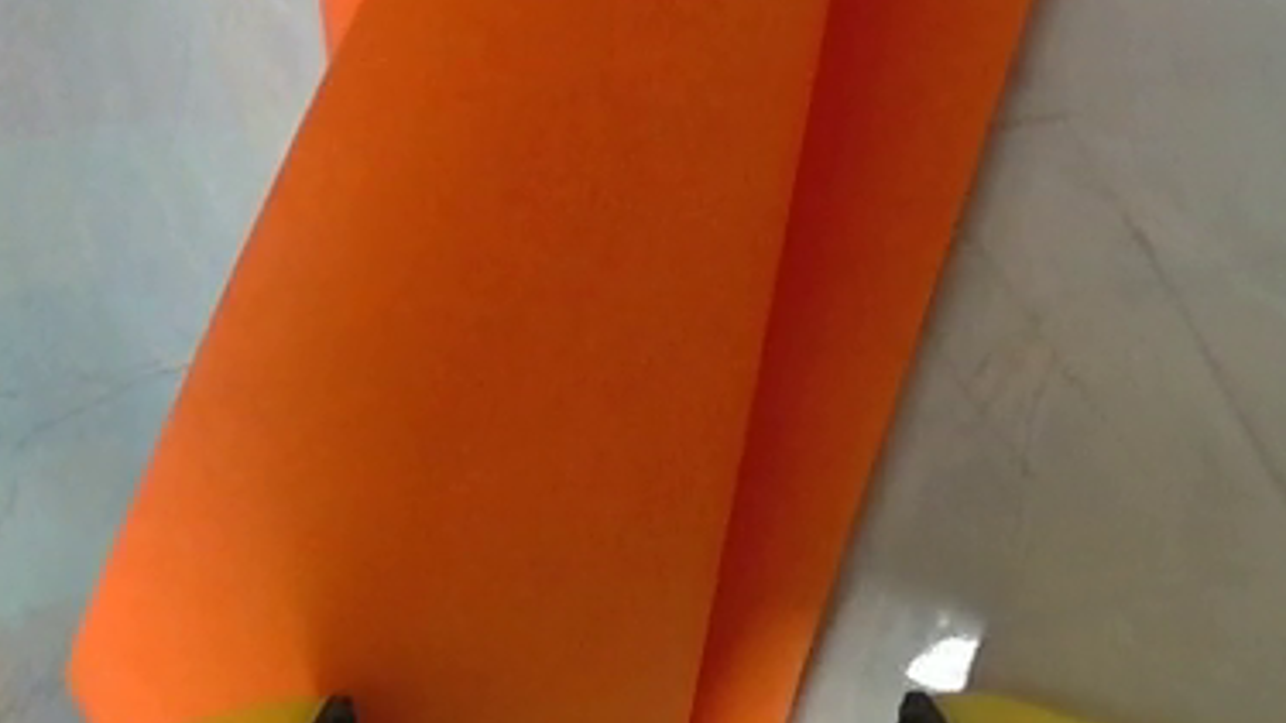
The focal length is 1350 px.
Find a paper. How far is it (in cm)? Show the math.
Location: (509, 474)
Opposite edges: (287, 164), (902, 369)
Apparent size = sqrt((902 - 287)**2 + (369 - 164)**2) = 648 px
Physical size ~ 4.1 cm
Depth = focal length * physical size / apparent size = 1350 * 4.1 / 648 = 8.5 cm
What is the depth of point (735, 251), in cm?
7.9
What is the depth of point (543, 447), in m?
0.084
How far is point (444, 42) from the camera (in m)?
0.077
